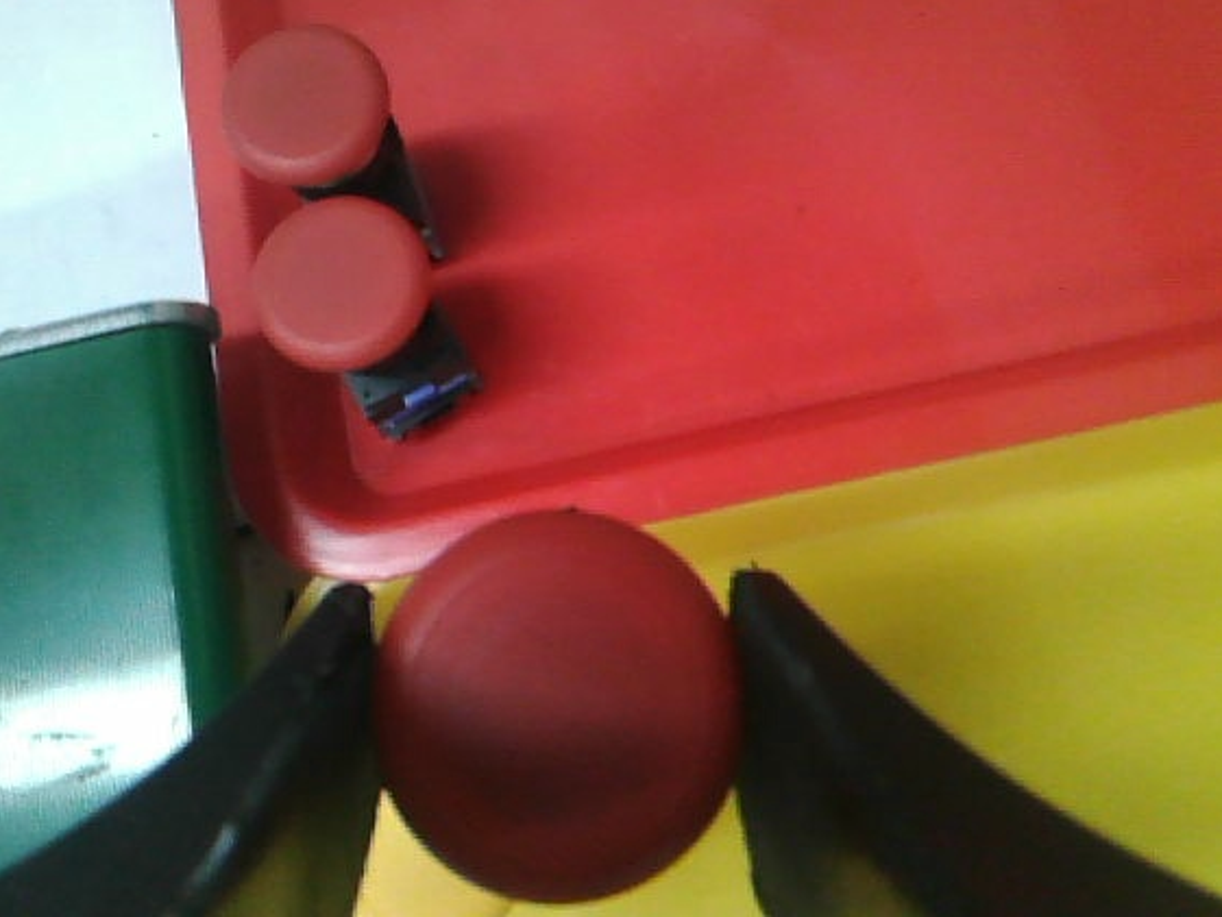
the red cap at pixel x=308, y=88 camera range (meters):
0.241
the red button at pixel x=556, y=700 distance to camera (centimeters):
9.7
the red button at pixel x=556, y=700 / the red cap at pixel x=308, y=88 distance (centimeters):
18.0
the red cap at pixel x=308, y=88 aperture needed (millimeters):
38
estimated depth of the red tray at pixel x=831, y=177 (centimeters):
30.5
